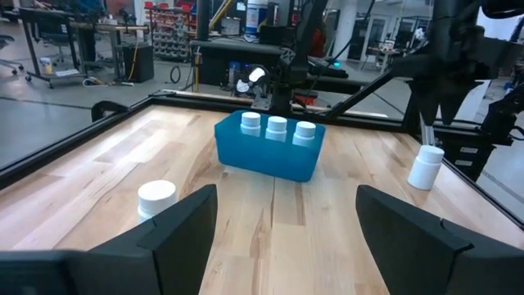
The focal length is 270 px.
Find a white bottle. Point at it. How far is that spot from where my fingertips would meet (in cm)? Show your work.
Where the fingertips would meet: at (288, 196), depth ≈ 11.0 cm
White bottle: at (424, 169), depth ≈ 47.5 cm
Ahead = object depth - fingertip depth = 47.5 - 11.0 = 36.5 cm
Right of the fingertips ≈ 27.9 cm
Down from the fingertips ≈ 1.5 cm
Distance = √(ahead² + right² + down²) = √(36.5² + 27.9² + 1.5²) = 46.0 cm
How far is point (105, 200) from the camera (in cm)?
37.8
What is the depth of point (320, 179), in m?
0.48
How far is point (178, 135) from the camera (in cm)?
59.5
